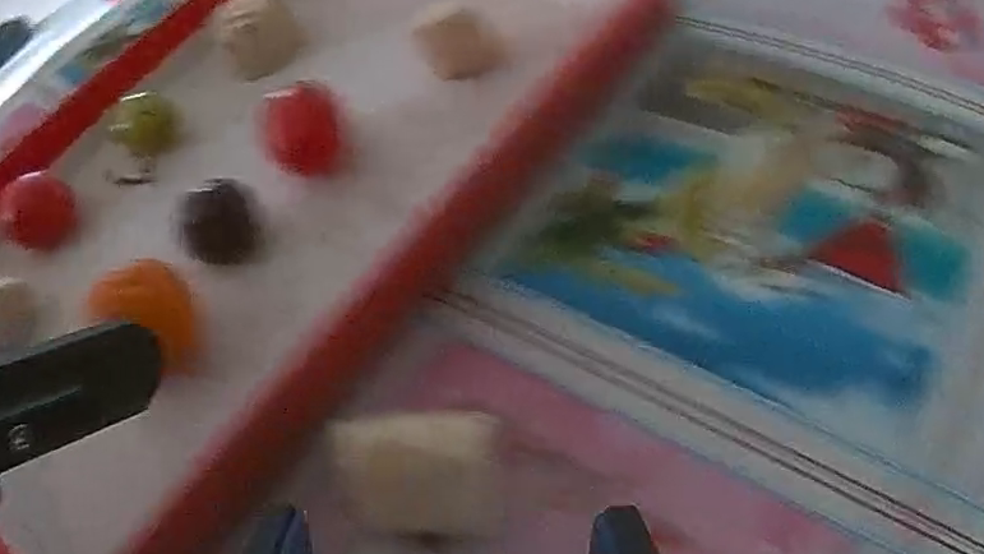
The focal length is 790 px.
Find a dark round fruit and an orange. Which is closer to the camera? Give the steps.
Dark round fruit: at (216, 215), depth ≈ 23.6 cm
Orange: at (144, 290), depth ≈ 21.1 cm
Comparison: 21.1 < 23.6
Closer: orange
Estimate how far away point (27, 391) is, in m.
0.109
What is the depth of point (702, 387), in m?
0.186
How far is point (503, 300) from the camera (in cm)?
21.7
